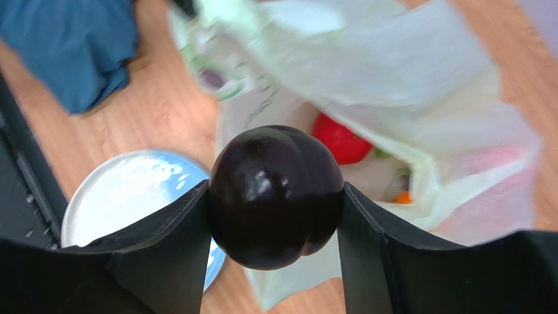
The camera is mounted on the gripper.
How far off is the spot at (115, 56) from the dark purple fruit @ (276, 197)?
0.354 metres

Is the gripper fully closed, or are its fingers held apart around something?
The gripper is partly open, with its fingers held apart around a dark rounded object.

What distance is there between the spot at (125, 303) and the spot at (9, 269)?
0.030 metres

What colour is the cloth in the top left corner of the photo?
The cloth is dark blue.

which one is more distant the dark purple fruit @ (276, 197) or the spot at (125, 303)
the dark purple fruit @ (276, 197)

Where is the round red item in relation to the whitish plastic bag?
Inside the bag

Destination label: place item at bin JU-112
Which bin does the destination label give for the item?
Bin JU-112

